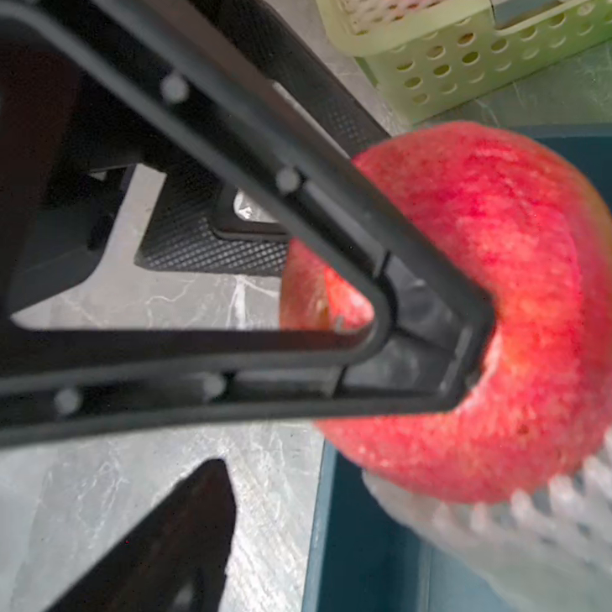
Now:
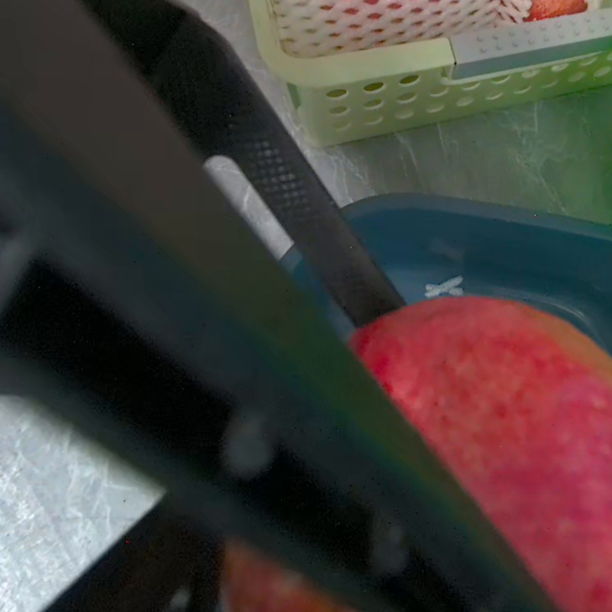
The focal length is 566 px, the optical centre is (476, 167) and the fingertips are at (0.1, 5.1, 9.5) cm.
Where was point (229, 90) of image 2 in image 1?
[265, 28]
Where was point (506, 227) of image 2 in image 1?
[567, 147]
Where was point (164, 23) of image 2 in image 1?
out of view
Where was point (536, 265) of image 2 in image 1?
out of view
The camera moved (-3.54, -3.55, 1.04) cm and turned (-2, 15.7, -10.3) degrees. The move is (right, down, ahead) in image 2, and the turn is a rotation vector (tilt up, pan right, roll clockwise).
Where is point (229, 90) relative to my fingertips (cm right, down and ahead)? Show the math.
Match in image 1: (265, 28)
Lens distortion: small
Without the rotation = (265, 28) rotated by (2, -15.7, 10.3) degrees = (97, -73)
Disparity in y = -73 - 90 = -163 px
Pixels from centre = -73 - 167 = -240 px
Depth = (focal length · move down - pixels from centre · move ahead) / disparity = (566 · (-3.55) - (-240) · 1.04) / (-163) = (-2009.3 - (-249.6)) / (-163) = -1759.7 / (-163) = 10.8 cm
Right of the camera = (x - centre x) · depth / focal length = (229 - 476) · 10.8 / 566 = -4.7 cm
Down from the camera = (y - centre y) · depth / focal length = (90 - 167) · 10.8 / 566 = -1.5 cm
Offset = (right, down, depth) - fingertips = (-4.7, -1.5, 10.8) - (0.1, 5.1, 9.5) = (-4.8, -6.6, 1.3) cm
Would closing now pinch that exact spot? no
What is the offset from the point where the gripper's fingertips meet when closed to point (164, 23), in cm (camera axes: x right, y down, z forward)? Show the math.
Match in image 1: out of view, so can't triangulate
Depth ≈ 9.2 cm
Right of the camera = (x - centre x) · depth / focal length = (164 - 476) · 9.2 / 566 = -5.1 cm
Down from the camera = (y - centre y) · depth / focal length = (23 - 167) · 9.2 / 566 = -2.3 cm
Offset = (right, down, depth) - fingertips = (-5.1, -2.3, 9.2) - (0.1, 5.1, 9.5) = (-5.2, -7.4, -0.3) cm
Would closing now pinch that exact spot? no
